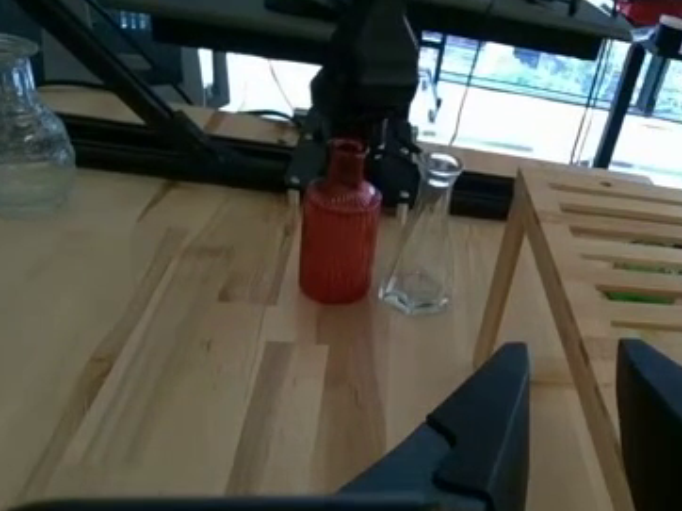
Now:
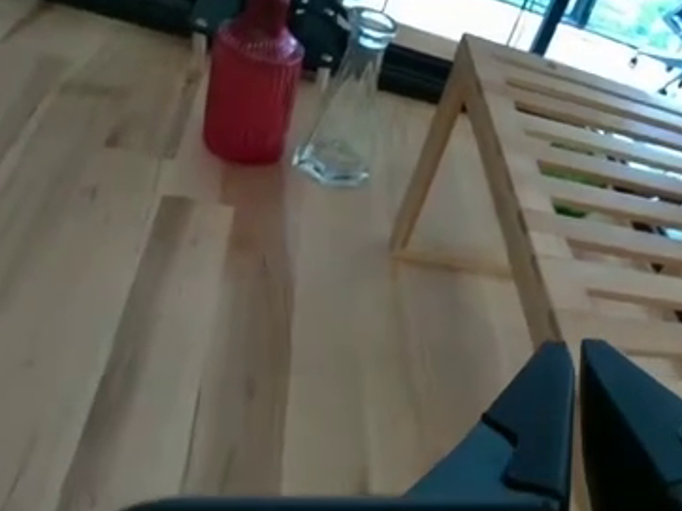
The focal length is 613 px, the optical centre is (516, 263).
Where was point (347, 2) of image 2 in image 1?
[422, 135]
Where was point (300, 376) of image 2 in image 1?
hidden
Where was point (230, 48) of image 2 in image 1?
[318, 204]
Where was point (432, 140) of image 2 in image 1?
[502, 262]
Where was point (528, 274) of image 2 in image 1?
[593, 403]
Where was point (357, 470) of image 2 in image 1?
out of view
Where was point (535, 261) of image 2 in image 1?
[598, 390]
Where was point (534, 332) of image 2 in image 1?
[603, 463]
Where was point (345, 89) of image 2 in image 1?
[421, 223]
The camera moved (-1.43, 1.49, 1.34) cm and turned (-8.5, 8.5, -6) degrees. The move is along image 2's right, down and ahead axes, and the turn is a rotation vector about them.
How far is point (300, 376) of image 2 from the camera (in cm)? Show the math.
In image 1: hidden, so can't triangulate
Depth ≈ 34.4 cm
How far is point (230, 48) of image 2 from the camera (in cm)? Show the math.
In image 1: (318, 204)
Lens distortion: small
Corrected for the turn = (318, 204) rotated by (8.5, -8.5, 6) degrees = (217, 76)
Shift in y = 76 - 48 = 28 px
Pixels from centre = 76 - 263 = -187 px
Depth = (focal length * move down - pixels from centre * move ahead) / shift = (613 * 1.49 - (-187) * 1.34) / 28 = (913.37 - (-250.58)) / 28 = 1163.95 / 28 = 41.6 cm
